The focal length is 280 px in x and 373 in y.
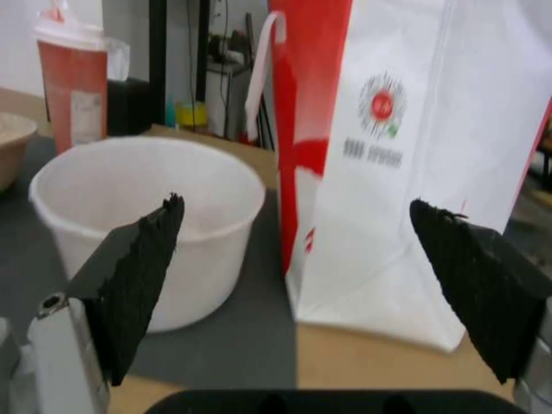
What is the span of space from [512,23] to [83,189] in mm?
451

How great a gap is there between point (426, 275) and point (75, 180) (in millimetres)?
410

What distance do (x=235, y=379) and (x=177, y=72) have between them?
1093 mm

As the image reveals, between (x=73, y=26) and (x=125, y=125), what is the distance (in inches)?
12.70

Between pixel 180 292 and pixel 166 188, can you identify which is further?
pixel 166 188

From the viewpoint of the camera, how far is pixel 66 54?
35.1cm

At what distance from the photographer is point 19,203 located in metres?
0.396

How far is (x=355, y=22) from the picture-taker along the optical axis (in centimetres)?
22.1

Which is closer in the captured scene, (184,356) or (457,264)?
(457,264)

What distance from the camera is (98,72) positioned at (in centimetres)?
38.7

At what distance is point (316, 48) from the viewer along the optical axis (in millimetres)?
246

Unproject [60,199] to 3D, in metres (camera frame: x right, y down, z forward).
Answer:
(-0.239, -0.005, 0.307)

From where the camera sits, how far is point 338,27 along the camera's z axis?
22.6cm

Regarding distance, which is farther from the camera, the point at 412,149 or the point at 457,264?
the point at 412,149

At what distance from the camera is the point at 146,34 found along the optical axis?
0.952m

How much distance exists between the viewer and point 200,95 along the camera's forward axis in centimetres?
143.7

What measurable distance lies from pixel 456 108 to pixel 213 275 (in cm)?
25.1

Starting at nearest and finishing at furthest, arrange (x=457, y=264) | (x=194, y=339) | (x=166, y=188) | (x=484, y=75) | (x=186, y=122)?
1. (x=457, y=264)
2. (x=484, y=75)
3. (x=194, y=339)
4. (x=166, y=188)
5. (x=186, y=122)

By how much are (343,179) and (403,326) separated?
159 millimetres

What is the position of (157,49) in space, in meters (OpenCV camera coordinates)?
(-0.379, -0.374, 0.891)

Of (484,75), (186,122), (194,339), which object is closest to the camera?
(484,75)

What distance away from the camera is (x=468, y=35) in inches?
8.65

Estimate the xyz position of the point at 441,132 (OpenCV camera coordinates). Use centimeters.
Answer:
(14.6, -4.8, 24.5)
